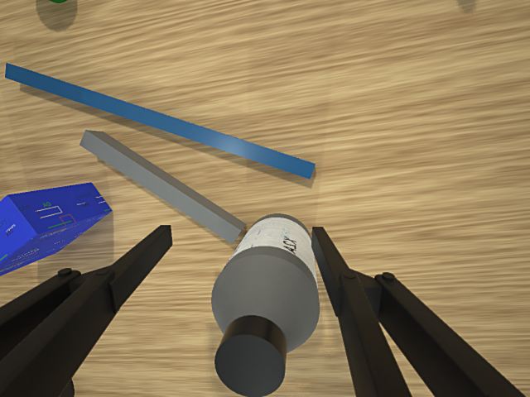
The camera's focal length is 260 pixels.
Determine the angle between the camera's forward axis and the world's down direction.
13°
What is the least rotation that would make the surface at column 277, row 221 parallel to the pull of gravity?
0°
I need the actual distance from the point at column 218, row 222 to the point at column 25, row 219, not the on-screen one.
0.14 m
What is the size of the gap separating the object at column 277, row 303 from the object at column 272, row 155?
0.04 m
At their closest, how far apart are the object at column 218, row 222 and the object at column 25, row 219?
0.04 m
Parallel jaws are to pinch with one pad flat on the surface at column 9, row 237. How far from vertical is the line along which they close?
0°
